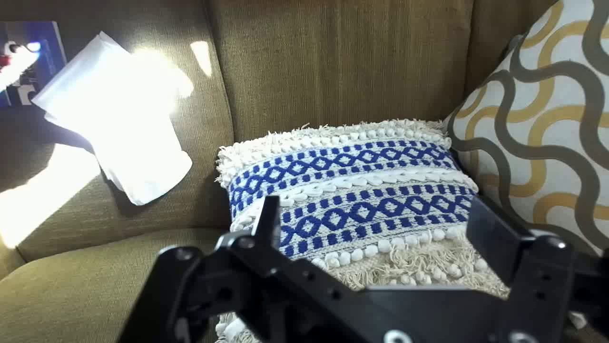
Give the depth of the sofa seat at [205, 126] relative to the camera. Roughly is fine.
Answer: The depth is 75 cm.
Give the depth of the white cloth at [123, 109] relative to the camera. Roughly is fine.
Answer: The depth is 70 cm.
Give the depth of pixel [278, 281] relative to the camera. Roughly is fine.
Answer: The depth is 9 cm.
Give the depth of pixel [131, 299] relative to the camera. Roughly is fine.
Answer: The depth is 65 cm.
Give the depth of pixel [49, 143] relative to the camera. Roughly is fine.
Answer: The depth is 73 cm.
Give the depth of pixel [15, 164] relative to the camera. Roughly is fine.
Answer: The depth is 74 cm.
